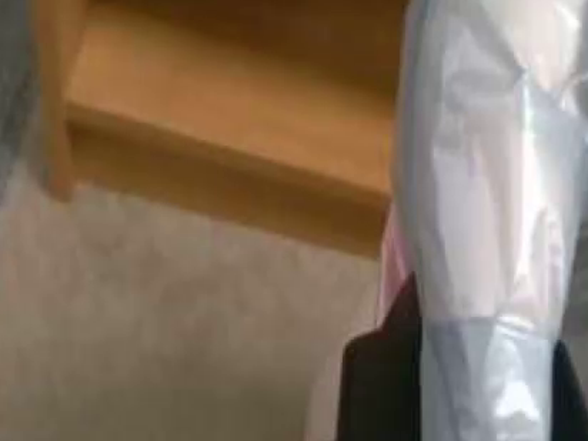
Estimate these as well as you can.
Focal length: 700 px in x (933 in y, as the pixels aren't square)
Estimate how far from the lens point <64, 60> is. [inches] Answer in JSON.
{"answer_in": 17.2}
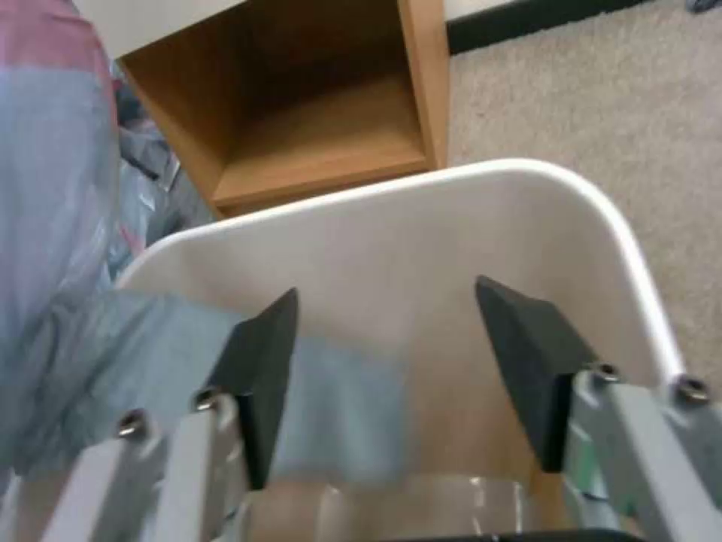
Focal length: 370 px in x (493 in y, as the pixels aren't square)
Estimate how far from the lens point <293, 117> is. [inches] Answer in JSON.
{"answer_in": 27.4}
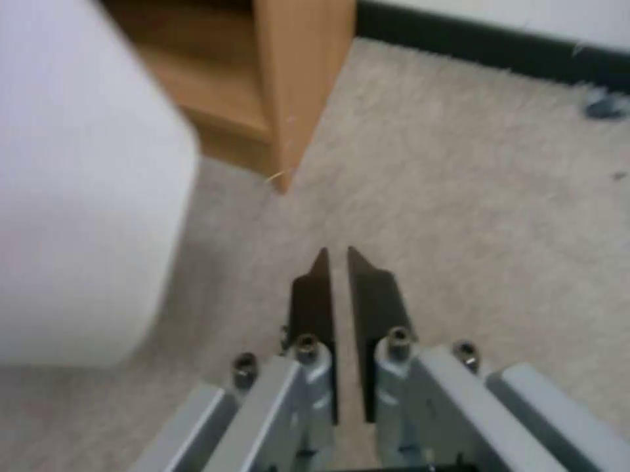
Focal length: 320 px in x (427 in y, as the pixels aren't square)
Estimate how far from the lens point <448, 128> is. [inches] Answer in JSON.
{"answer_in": 19.6}
